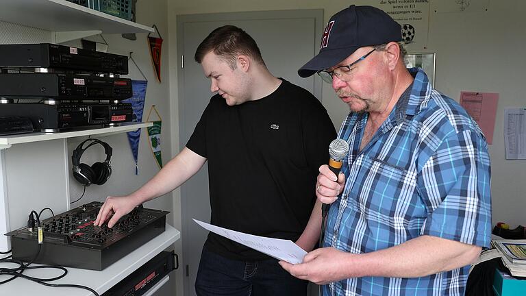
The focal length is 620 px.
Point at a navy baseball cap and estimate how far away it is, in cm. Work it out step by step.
Pixel: (351, 36)
Edges: (298, 70), (388, 16)
Size in the image = sqrt((388 - 298)^2 + (70 - 16)^2) = 105 px
Actual size: about 26.8 cm
Depth = focal length * actual size / size in the image = 620 * 26.8 / 105 = 158.2 cm
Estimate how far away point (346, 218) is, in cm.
165.9
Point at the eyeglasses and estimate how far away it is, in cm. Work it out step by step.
Pixel: (341, 70)
Edges: (322, 79), (375, 49)
Size in the image = sqrt((375 - 322)^2 + (79 - 49)^2) = 61 px
Actual size: about 15.9 cm
Depth = focal length * actual size / size in the image = 620 * 15.9 / 61 = 161.6 cm
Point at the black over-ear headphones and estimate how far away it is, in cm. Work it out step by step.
Pixel: (95, 168)
Edges: (90, 184), (91, 138)
Size in the image = sqrt((91 - 90)^2 + (184 - 138)^2) = 46 px
Actual size: about 17.6 cm
Depth = focal length * actual size / size in the image = 620 * 17.6 / 46 = 237.2 cm
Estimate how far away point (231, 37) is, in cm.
214.7
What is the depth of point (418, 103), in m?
1.55
